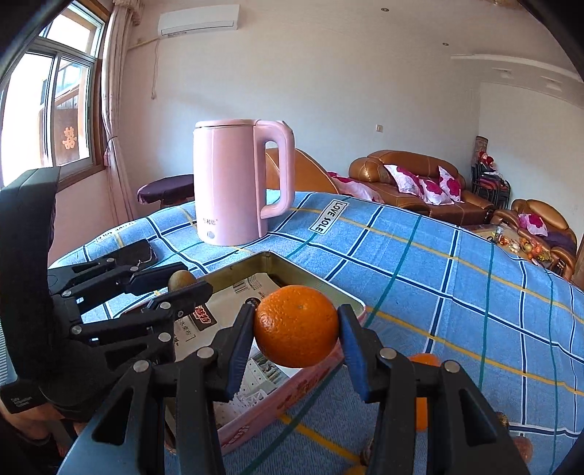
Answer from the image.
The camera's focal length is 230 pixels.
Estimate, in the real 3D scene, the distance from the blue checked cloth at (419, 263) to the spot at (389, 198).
170.3 cm.
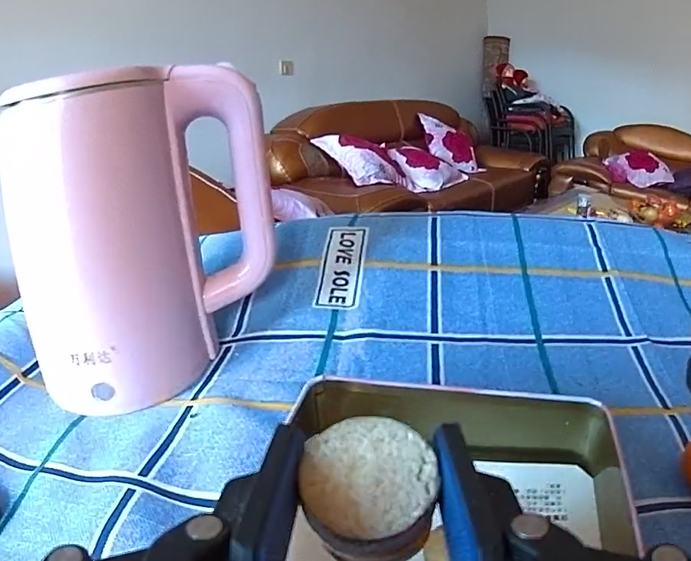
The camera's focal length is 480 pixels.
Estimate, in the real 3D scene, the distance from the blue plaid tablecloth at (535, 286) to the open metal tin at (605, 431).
19.6 cm.
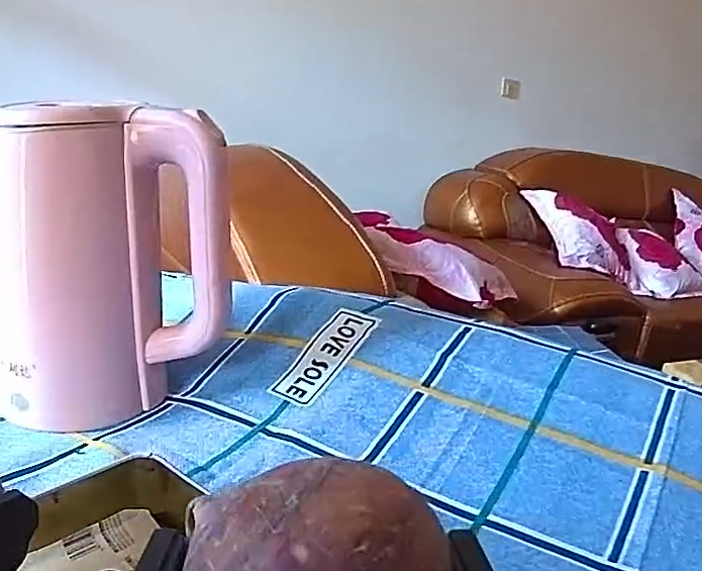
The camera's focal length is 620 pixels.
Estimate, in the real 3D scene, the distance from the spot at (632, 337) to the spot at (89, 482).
211.7 cm.
